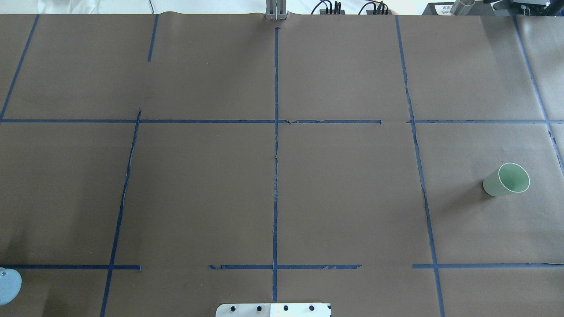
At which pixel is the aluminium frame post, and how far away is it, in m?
(275, 9), 0.988 m
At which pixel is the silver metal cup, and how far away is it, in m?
(460, 7), 1.076 m
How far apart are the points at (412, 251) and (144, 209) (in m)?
0.691
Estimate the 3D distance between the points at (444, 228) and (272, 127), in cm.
53.0
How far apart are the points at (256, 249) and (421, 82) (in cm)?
69.5
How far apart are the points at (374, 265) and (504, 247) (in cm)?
33.8
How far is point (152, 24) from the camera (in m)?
1.025
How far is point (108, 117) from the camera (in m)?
0.896
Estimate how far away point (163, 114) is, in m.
0.900
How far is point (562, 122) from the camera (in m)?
0.902
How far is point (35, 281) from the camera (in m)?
0.737
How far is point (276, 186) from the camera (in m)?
0.826
